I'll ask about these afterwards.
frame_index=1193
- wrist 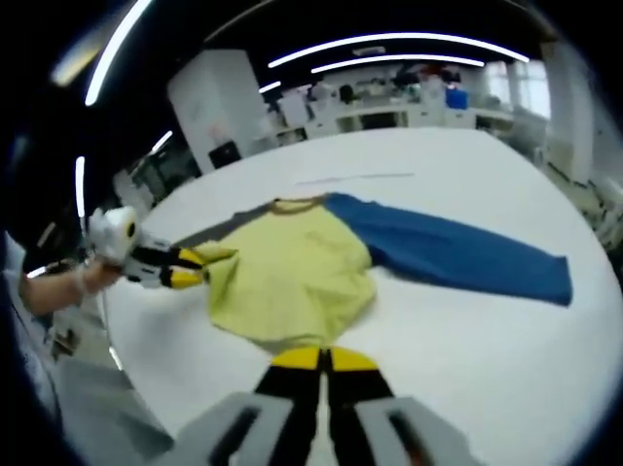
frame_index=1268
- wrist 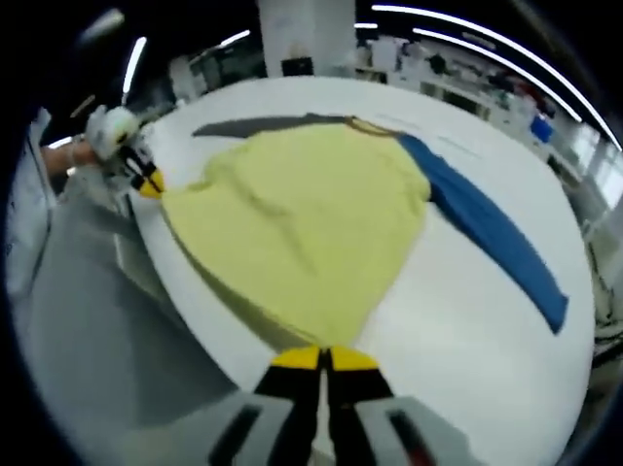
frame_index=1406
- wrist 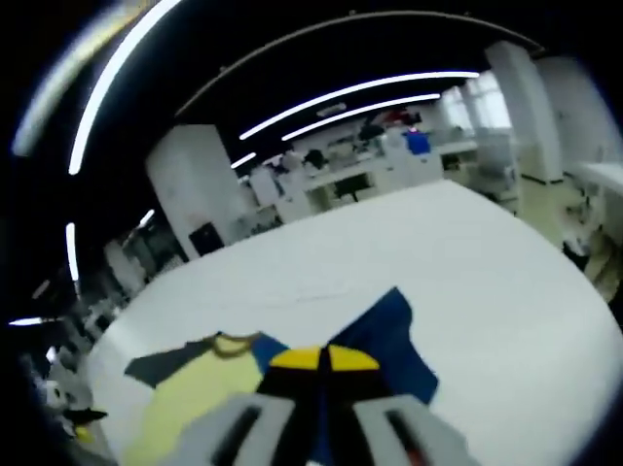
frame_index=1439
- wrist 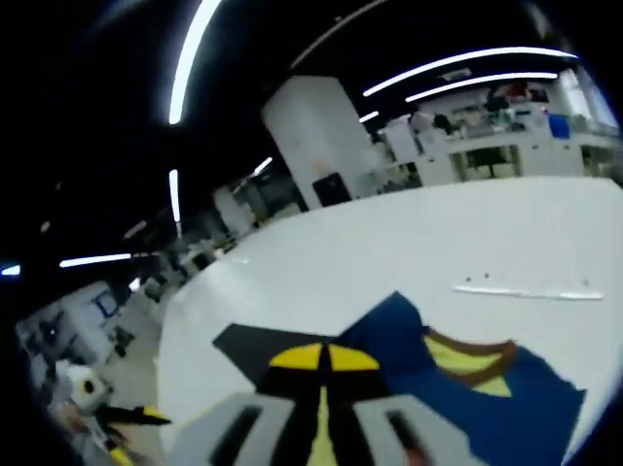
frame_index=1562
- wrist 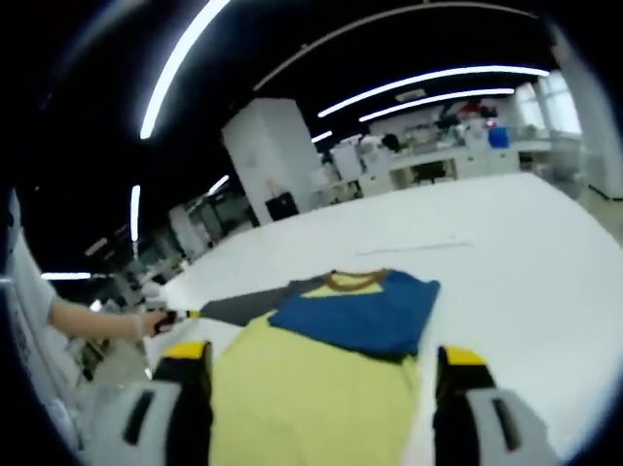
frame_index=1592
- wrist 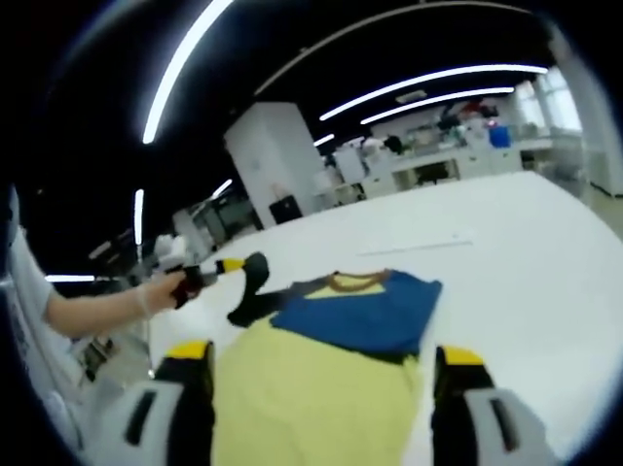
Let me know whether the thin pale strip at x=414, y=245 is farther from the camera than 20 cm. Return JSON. {"result": true}
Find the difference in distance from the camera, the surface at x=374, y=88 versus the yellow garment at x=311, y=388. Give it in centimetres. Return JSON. {"result_cm": 332.0}
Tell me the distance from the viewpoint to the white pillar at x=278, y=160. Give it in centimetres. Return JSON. {"result_cm": 264.4}
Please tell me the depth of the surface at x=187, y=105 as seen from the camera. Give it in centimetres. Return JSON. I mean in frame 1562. {"result_cm": 203.5}
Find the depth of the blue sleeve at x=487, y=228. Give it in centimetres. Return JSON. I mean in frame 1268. {"result_cm": 21.3}
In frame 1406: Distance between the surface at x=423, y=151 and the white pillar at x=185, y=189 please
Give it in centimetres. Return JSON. {"result_cm": 310.6}
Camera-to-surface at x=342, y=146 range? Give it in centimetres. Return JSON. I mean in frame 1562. {"result_cm": 226.8}
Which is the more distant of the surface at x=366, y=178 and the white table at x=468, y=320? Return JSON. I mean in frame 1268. {"result": "surface at x=366, y=178"}
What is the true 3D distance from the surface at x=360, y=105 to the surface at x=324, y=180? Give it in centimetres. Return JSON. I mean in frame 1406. {"result_cm": 447.4}
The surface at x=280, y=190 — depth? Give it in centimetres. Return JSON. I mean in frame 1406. {"result_cm": 241.2}
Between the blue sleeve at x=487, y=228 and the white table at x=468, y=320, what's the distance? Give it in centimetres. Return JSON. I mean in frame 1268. {"result_cm": 14.6}
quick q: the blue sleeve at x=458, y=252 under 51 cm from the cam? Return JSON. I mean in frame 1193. {"result": true}
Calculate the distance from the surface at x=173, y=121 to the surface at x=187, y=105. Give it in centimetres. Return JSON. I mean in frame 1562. {"result_cm": 41.0}
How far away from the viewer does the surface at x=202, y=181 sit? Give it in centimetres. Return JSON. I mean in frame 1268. {"result_cm": 28.9}
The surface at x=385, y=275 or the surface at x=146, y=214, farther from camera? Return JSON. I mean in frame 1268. {"result": "surface at x=146, y=214"}
